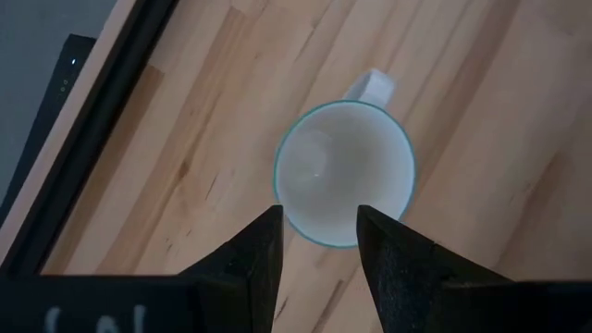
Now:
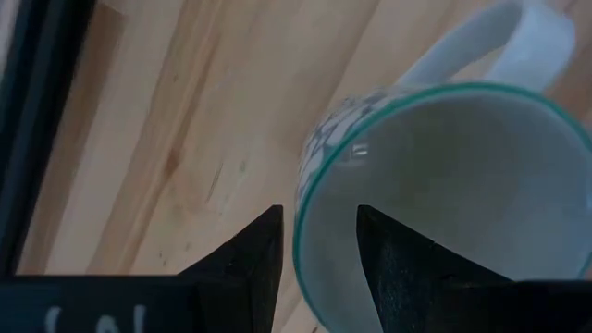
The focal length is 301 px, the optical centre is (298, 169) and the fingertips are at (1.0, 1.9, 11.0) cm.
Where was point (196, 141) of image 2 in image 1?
[202, 155]
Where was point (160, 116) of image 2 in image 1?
[178, 137]
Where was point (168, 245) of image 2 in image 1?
[174, 232]
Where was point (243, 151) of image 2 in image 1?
[233, 162]
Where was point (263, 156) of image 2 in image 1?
[246, 165]
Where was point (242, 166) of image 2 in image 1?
[232, 172]
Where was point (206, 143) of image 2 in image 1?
[208, 157]
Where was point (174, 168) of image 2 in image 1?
[184, 174]
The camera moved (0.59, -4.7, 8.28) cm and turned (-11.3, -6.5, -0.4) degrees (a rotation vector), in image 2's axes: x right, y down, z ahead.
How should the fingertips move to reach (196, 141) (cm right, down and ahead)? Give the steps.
Match in image 1: (202, 155)
Lens distortion: small
With the camera's turn undone = (202, 155) rotated by (11.3, 6.5, 0.4) degrees = (237, 95)
Shift in y = 95 - 141 = -46 px
Pixels from centre = 95 - 169 = -74 px
Depth = (focal length × move down - pixels from centre × move ahead) / shift = (301 × (-4.7) - (-74) × 8.28) / (-46) = (-1414.7 - (-612.72)) / (-46) = -801.98 / (-46) = 17.4 cm
Right of the camera = (x - centre x) × depth / focal length = (196 - 298) × 17.4 / 301 = -5.9 cm
Down from the camera = (y - centre y) × depth / focal length = (141 - 169) × 17.4 / 301 = -1.6 cm
Offset = (right, down, depth) - fingertips = (-5.9, -1.6, 17.4) - (1.0, 1.9, 11.0) = (-6.9, -3.5, 6.4) cm
Between the fingers? no
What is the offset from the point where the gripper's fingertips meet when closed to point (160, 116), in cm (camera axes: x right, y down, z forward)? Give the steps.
Match in image 1: (178, 137)
Lens distortion: small
With the camera's turn undone = (178, 137) rotated by (11.3, 6.5, 0.4) degrees = (213, 77)
Shift in x = 213 - 160 = 53 px
Pixels from centre = 213 - 298 = -85 px
Depth = (focal length × move right - pixels from centre × move ahead) / shift = (301 × 0.59 - (-85) × 8.28) / 53 = (177.59 - (-703.8)) / 53 = 881.39 / 53 = 16.6 cm
Right of the camera = (x - centre x) × depth / focal length = (160 - 298) × 16.6 / 301 = -7.6 cm
Down from the camera = (y - centre y) × depth / focal length = (116 - 169) × 16.6 / 301 = -2.9 cm
Offset = (right, down, depth) - fingertips = (-7.6, -2.9, 16.6) - (1.0, 1.9, 11.0) = (-8.6, -4.8, 5.6) cm
Between the fingers? no
